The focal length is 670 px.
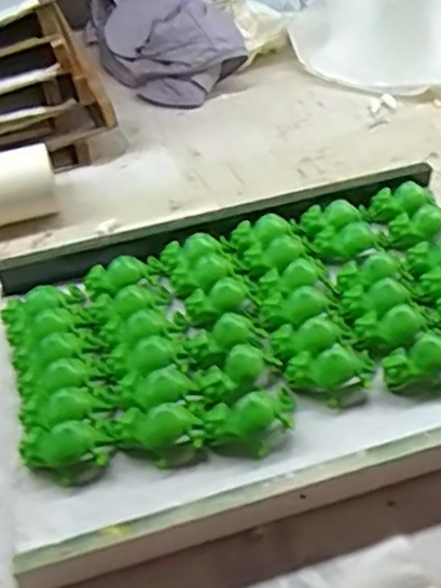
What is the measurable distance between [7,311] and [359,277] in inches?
16.25

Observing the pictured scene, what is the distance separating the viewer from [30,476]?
670 millimetres

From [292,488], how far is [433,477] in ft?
0.501

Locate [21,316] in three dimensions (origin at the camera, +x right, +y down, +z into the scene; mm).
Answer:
(-228, 26, 776)

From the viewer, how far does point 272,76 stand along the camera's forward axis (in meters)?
1.187

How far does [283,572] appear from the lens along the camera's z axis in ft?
2.002

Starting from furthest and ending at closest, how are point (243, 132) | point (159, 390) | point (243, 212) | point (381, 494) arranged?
point (243, 132)
point (243, 212)
point (159, 390)
point (381, 494)

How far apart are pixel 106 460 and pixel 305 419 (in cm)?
20.5

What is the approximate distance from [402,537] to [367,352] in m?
0.202

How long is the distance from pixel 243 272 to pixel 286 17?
1.919 feet

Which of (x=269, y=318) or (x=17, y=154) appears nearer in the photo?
(x=269, y=318)

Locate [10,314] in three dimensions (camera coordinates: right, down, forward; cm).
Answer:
(-24.3, 2.3, 78.6)

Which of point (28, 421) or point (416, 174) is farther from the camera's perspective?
point (416, 174)

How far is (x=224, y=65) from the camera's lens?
1150mm

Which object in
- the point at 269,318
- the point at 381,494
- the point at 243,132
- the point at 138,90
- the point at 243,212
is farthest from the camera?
the point at 138,90

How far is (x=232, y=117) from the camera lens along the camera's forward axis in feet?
3.620

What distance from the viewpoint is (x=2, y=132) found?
963 millimetres

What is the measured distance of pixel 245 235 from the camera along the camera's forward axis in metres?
0.853

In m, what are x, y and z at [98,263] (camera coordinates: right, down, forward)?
(-0.150, -0.038, 0.833)

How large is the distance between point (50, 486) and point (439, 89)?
0.863 m

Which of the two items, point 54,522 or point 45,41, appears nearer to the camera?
point 54,522

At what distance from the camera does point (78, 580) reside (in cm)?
59.3

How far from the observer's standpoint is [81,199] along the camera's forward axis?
3.249ft
